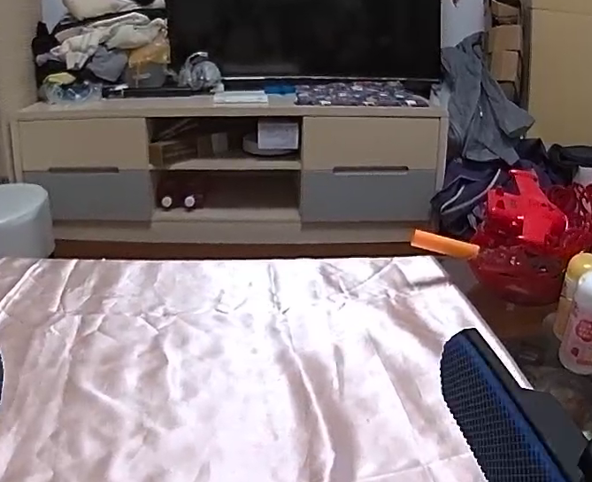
Which is at less depth: the point at x=438, y=8 or the point at x=199, y=306?
Answer:
point at x=199, y=306
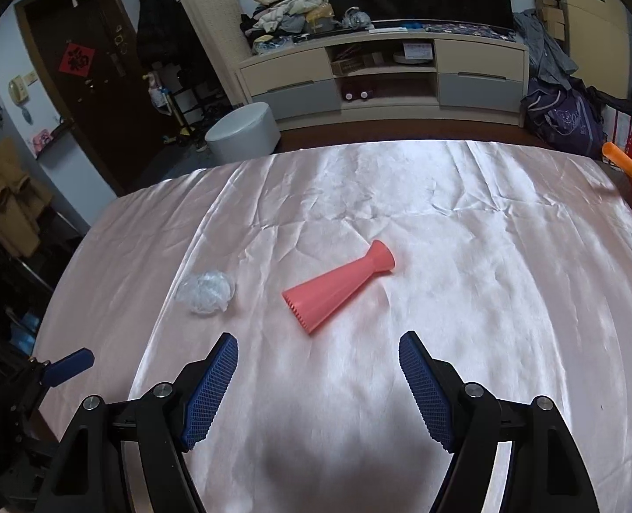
Which is at less depth: the point at x=507, y=198 or the point at x=535, y=323?
Answer:
point at x=535, y=323
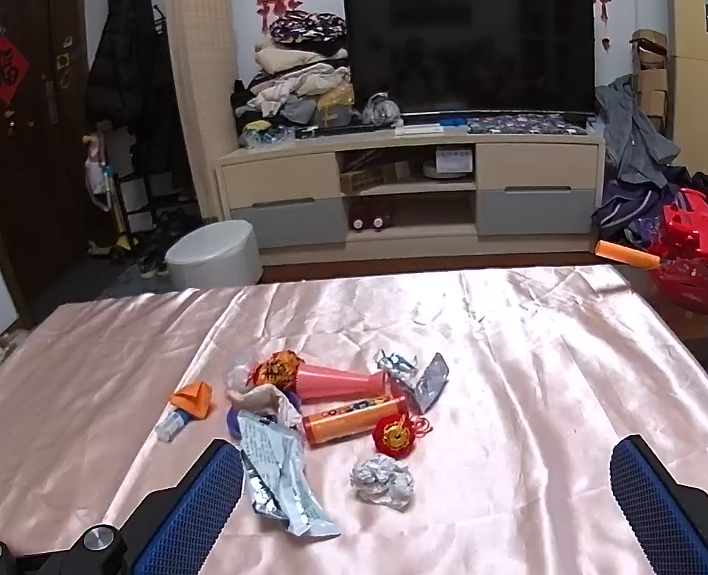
Which is at less depth: the point at x=495, y=563 or the point at x=594, y=195?
Answer:
point at x=495, y=563
